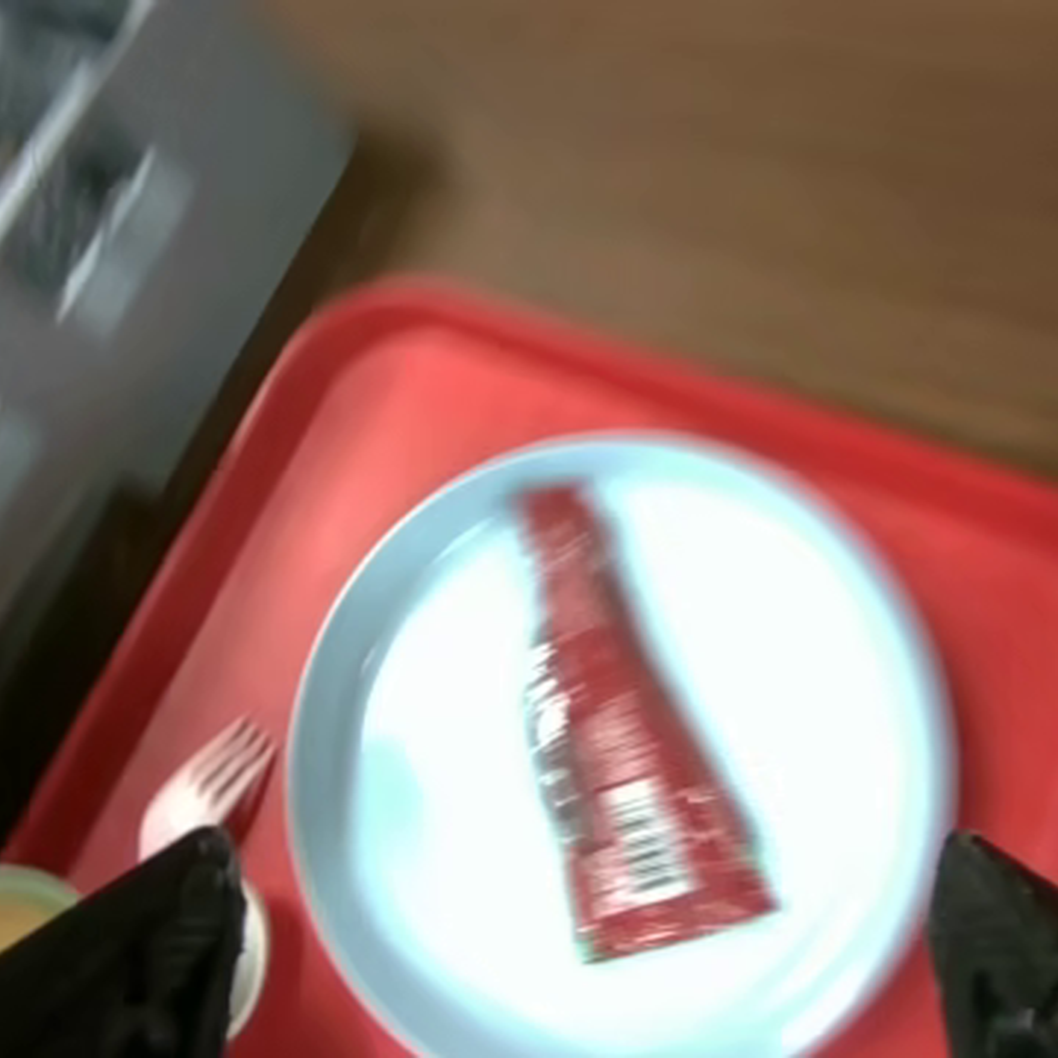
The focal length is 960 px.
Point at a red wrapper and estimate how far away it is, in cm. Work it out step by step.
Pixel: (648, 818)
Edge pixels: (529, 495), (683, 940)
Span in pixels = sqrt((683 - 529)**2 + (940 - 495)**2) = 471 px
True span ~ 13.3 cm
Distance = focal length * true span / span in pixels = 960 * 13.3 / 471 = 27.1 cm
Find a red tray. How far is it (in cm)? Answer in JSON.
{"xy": [427, 380], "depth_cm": 33.4}
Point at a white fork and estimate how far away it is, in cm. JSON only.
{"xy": [204, 794], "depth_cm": 29.9}
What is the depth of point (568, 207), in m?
0.344
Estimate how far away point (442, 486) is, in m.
0.321
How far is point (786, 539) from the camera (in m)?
0.270
